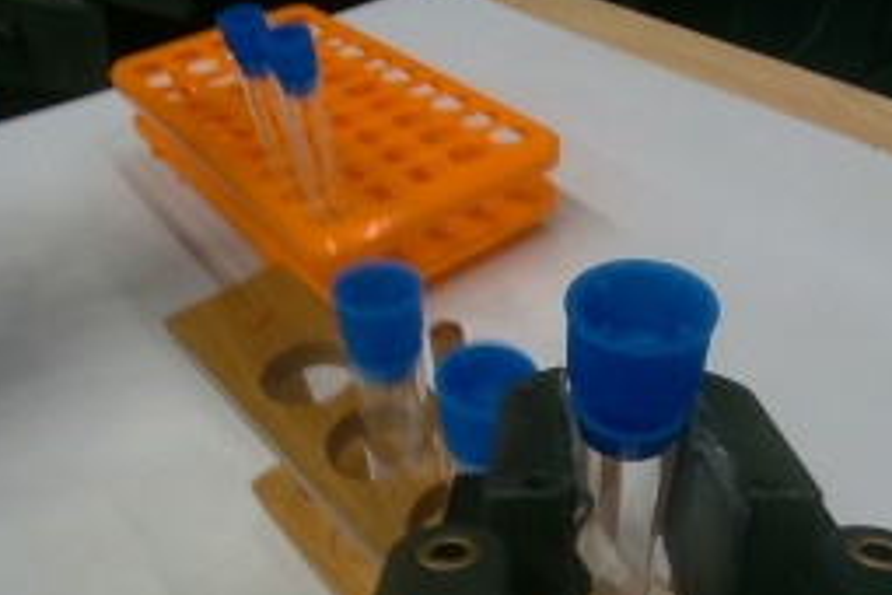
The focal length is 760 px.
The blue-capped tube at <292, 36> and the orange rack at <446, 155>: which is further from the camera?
the orange rack
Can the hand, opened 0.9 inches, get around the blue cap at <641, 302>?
yes
